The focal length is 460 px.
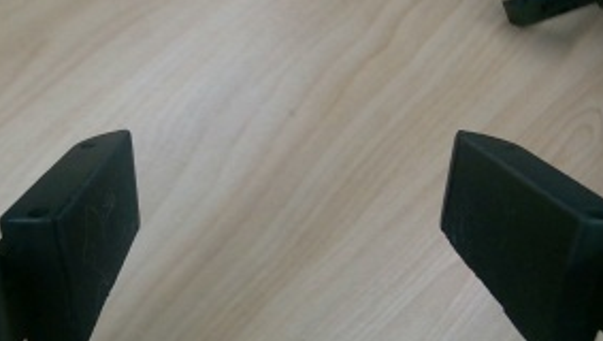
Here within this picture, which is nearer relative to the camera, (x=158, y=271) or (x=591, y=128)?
(x=158, y=271)

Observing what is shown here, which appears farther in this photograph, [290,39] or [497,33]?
[497,33]

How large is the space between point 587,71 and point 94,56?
281mm

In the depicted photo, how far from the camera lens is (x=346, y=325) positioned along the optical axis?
0.210 m

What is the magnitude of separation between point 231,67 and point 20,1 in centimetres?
12.3

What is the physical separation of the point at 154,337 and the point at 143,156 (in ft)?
0.278

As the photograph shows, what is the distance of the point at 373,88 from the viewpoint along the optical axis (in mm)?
258

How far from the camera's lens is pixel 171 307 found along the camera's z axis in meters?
0.199

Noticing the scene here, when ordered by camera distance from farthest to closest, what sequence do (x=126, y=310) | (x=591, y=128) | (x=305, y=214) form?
1. (x=591, y=128)
2. (x=305, y=214)
3. (x=126, y=310)

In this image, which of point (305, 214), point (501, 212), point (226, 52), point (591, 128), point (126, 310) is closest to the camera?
point (501, 212)

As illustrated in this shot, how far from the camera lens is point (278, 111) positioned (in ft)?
0.795

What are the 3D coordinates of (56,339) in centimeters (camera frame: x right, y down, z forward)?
(-4.2, 2.9, 7.5)

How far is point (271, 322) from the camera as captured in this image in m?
0.204

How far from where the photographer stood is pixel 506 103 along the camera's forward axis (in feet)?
0.883

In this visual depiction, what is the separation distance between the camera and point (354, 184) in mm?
235

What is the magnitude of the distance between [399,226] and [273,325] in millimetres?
77

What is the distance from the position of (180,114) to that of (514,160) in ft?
0.574

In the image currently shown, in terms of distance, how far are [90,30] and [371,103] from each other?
157 mm

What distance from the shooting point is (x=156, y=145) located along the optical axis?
224mm

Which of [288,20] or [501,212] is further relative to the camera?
[288,20]

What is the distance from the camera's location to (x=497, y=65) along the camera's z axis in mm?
279

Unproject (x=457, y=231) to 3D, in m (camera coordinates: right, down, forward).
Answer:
(0.035, 0.014, 0.109)

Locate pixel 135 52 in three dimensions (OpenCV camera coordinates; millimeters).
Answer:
(-89, -64, 241)
